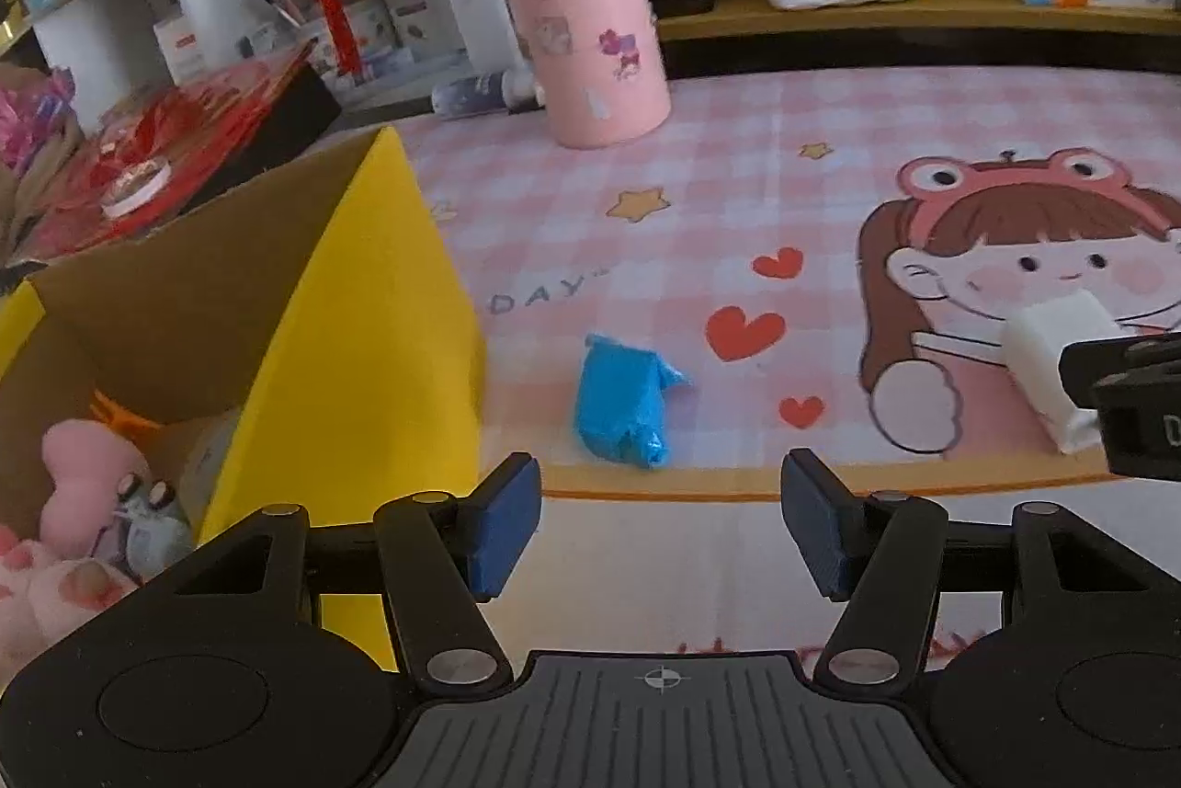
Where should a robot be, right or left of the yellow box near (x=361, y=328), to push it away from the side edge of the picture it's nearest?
left
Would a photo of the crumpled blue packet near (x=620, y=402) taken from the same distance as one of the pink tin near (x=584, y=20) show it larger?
no
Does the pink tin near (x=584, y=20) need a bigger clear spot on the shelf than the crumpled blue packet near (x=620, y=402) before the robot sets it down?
yes
